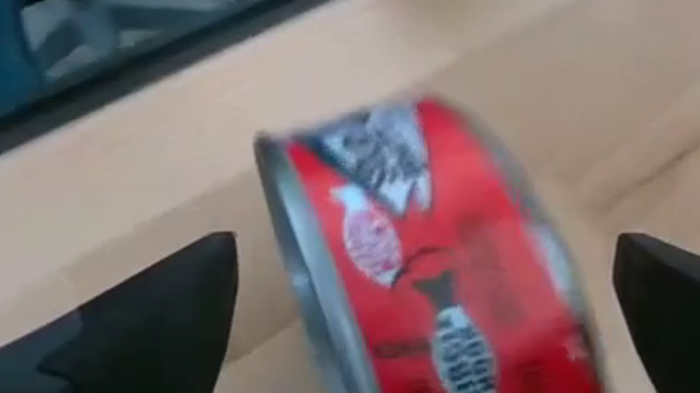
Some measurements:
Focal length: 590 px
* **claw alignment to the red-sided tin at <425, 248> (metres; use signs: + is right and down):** [0.00, -0.02]
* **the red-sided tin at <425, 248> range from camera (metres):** 0.08
